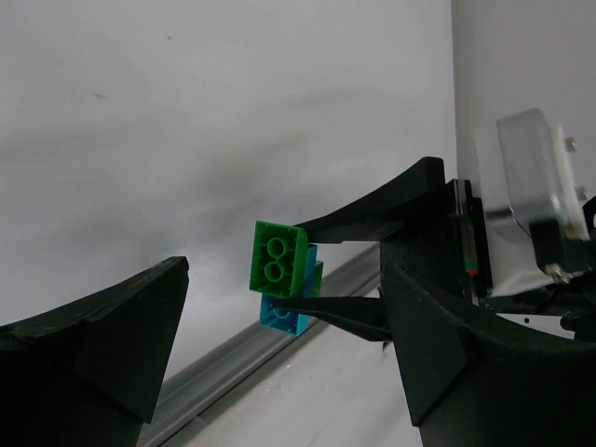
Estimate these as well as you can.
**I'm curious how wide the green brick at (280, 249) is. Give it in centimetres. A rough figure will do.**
The green brick at (280, 249): about 4 centimetres.

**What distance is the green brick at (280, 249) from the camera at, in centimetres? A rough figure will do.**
Approximately 24 centimetres.

